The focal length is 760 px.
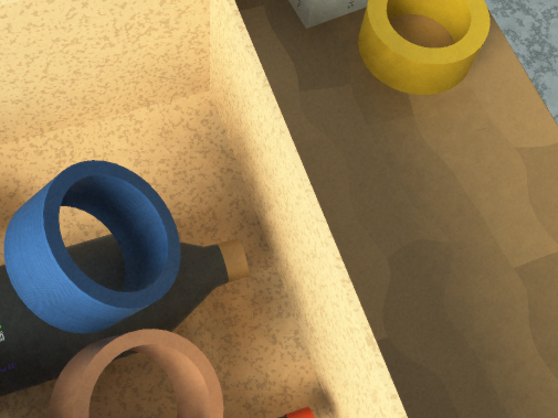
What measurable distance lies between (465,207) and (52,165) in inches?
13.88

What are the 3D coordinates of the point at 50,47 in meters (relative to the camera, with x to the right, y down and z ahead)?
(-0.168, -0.119, 0.556)

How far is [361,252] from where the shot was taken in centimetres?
63.1

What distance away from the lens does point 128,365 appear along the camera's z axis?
0.574 metres

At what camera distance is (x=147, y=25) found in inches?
22.53

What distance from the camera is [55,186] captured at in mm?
435

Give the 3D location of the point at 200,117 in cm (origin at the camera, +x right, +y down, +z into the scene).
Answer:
(-6.9, -8.1, 67.0)

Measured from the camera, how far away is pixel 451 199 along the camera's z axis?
2.160 feet

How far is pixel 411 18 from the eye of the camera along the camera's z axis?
2.420 ft

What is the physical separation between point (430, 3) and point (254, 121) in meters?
0.277

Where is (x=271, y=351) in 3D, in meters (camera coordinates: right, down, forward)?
(-0.006, 0.109, 0.588)

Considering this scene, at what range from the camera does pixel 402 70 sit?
67.4cm

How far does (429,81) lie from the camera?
2.234ft

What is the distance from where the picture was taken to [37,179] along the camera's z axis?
632 millimetres
